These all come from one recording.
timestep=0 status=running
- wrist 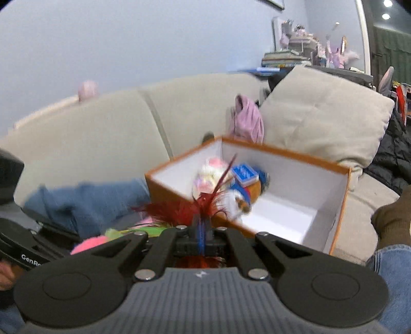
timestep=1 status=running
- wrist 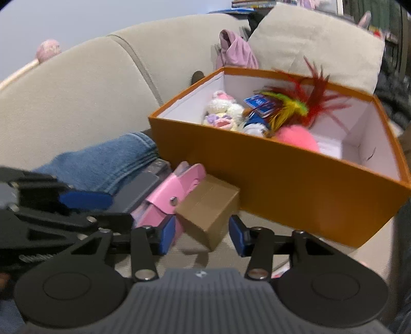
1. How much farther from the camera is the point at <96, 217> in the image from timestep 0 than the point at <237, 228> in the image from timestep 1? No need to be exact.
187mm
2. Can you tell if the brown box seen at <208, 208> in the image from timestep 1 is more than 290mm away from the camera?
No
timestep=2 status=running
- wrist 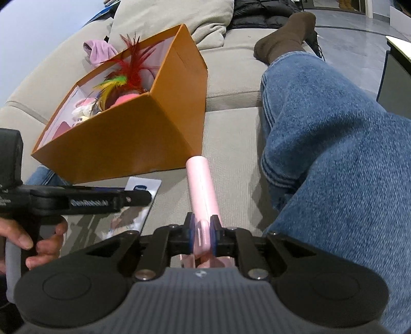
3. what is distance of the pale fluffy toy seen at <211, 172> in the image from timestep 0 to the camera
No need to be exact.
386mm
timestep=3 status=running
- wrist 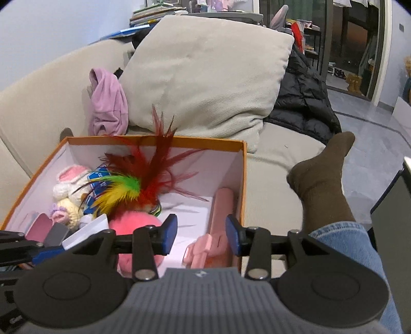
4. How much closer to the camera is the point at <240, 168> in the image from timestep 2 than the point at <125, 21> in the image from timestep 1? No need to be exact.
241mm
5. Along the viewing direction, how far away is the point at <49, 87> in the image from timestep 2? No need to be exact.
403mm
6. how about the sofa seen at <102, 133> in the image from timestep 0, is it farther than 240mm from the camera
Yes
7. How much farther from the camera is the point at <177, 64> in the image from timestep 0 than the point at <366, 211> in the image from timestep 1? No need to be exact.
598mm
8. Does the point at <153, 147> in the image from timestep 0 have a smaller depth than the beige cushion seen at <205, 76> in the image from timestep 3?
No
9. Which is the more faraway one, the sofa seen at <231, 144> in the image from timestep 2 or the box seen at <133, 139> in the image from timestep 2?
The sofa
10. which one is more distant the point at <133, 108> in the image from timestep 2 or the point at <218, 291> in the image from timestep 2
The point at <133, 108> in the image from timestep 2
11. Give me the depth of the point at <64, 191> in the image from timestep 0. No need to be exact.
300mm
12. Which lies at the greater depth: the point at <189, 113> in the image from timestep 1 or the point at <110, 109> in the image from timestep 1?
The point at <110, 109> in the image from timestep 1
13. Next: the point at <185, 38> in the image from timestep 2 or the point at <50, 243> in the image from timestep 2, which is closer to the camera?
The point at <50, 243> in the image from timestep 2
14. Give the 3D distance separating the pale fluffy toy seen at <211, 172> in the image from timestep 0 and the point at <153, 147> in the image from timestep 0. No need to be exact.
194mm
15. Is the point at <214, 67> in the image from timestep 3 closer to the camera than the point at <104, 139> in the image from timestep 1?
No
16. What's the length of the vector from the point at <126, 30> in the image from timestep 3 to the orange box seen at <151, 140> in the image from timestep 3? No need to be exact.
698mm
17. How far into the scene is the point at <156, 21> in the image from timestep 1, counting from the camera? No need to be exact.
411mm
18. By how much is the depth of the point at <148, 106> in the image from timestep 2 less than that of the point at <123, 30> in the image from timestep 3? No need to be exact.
428mm
